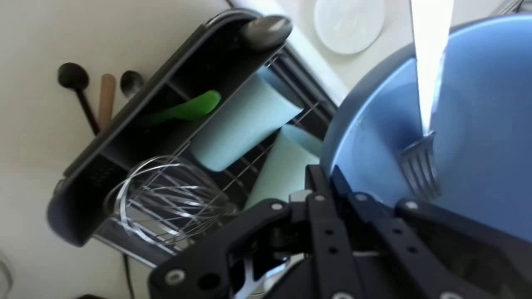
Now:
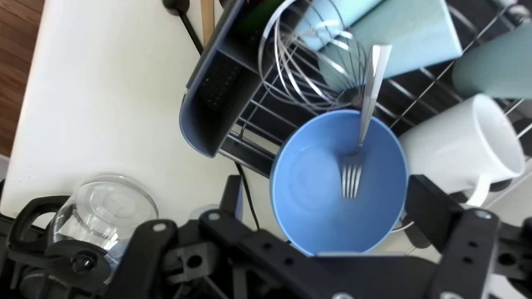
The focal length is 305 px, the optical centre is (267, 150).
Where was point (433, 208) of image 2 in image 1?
on the gripper
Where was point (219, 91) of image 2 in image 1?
[105, 171]
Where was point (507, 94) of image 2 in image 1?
hidden
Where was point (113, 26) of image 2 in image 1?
out of view
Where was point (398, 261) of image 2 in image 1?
on the gripper
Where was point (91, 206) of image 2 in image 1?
out of view
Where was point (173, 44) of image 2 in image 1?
[65, 115]
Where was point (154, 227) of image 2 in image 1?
on the gripper
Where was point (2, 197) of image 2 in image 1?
out of view
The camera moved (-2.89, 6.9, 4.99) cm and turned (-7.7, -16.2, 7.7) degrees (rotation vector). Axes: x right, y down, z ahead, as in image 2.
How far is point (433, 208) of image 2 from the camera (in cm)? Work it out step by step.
Same point in image 1: it moves with the camera, so can't triangulate
Depth by eye ≈ 13.5 cm
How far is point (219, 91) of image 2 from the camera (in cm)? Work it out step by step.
Same point in image 1: (105, 171)
Lens distortion: small
Corrected for the turn = (105, 171) rotated by (7.7, 16.2, -7.7) degrees = (205, 144)
Parallax in y = 144 - 91 = 53 px
Pixels from centre = 144 - 150 = -6 px
Depth = (focal length × move down - pixels from centre × move ahead) / parallax = (305 × 6.9 - (-6) × 4.99) / 53 = (2104.5 - (-29.94)) / 53 = 2134.44 / 53 = 40.3 cm
